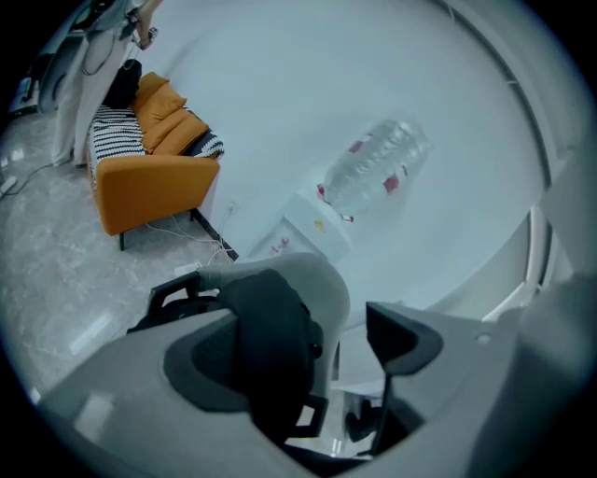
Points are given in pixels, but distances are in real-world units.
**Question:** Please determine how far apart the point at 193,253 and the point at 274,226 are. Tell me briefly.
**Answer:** Roughly 811 millimeters in a straight line.

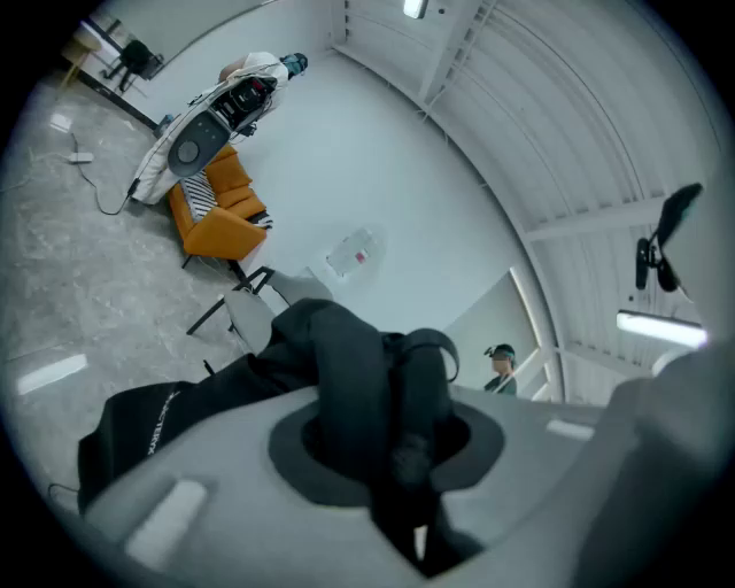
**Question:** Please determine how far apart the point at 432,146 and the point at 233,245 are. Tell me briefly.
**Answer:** Roughly 2362 millimeters in a straight line.

